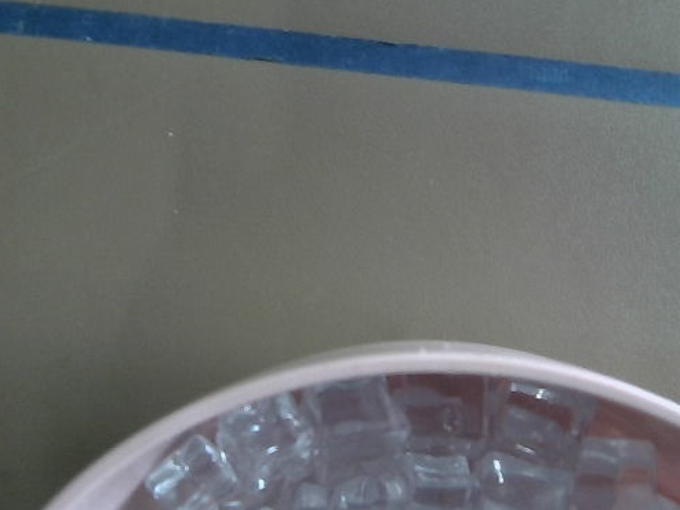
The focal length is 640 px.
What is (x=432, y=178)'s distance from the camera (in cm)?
20.3

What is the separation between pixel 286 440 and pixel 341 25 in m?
0.125

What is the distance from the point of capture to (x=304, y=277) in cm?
21.1

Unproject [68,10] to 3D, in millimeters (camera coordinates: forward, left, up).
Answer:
(207, 86, 77)

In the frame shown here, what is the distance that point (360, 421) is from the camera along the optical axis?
0.522 feet

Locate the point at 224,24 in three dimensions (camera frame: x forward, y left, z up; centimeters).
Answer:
(20.3, 3.6, 7.2)

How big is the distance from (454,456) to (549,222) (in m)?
0.083

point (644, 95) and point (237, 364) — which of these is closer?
point (644, 95)

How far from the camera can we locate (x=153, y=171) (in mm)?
211

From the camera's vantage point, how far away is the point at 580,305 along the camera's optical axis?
20.4 centimetres

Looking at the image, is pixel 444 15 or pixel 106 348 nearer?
pixel 444 15

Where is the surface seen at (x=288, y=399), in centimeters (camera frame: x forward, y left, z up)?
(15.5, 1.2, -3.5)

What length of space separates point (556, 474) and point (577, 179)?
0.300 ft

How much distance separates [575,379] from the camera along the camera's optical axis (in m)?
0.109

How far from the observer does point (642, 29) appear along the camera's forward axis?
19.2cm

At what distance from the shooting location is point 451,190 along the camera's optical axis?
203 millimetres

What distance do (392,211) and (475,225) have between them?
2.7cm

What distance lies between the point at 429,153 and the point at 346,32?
4.6 centimetres

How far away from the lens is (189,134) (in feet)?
0.684

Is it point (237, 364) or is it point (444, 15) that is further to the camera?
point (237, 364)

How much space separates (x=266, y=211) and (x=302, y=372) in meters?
0.104
